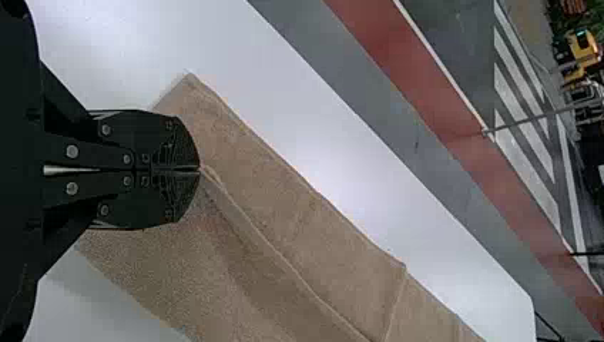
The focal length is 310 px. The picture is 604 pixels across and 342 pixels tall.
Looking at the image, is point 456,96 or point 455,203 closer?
point 455,203

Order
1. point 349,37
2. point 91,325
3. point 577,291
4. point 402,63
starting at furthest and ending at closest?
point 577,291
point 402,63
point 349,37
point 91,325

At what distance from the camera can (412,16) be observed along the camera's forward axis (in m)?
2.79

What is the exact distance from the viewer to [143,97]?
0.29 m

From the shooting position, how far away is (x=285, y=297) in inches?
13.02

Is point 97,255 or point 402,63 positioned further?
point 402,63

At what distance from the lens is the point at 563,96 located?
691.7cm

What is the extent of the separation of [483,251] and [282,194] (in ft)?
1.79

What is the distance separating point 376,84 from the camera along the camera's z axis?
209.3 centimetres

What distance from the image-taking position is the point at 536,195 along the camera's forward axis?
402.5cm

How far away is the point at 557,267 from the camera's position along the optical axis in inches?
154.14

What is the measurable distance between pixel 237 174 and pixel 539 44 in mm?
8661

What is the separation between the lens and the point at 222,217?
0.31m

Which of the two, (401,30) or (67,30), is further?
(401,30)

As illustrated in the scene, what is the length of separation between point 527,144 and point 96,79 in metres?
5.31

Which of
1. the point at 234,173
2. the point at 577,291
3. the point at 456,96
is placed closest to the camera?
the point at 234,173

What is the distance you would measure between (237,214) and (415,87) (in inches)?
97.00

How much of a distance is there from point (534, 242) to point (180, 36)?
441.1 centimetres

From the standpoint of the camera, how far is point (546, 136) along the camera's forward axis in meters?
5.29

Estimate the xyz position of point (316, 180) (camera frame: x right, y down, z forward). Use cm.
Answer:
(1.9, 1.4, 40.4)

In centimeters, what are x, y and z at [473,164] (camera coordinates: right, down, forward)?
(161.2, -4.8, 288.6)

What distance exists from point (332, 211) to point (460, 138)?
2830 millimetres

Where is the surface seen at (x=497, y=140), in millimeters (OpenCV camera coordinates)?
(2257, -339, 3532)
